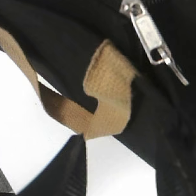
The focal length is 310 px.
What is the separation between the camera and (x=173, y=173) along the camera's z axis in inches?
3.59

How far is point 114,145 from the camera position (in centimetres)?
33.2

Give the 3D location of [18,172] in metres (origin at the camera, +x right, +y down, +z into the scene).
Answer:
(-0.094, 0.090, 0.390)

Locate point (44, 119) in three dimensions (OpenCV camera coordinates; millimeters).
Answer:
(-63, 26, 385)

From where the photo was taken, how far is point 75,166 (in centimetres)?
9.4

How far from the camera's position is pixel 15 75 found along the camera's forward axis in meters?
0.423

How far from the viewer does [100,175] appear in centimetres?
33.4

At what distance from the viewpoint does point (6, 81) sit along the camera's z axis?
42.9 centimetres

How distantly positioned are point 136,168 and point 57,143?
0.103m

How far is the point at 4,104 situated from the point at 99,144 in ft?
0.506

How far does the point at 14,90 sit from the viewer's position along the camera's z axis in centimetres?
41.8

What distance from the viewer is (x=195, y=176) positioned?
8.6cm

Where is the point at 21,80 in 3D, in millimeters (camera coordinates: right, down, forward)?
(-98, -23, 416)

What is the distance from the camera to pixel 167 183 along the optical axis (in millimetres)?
99
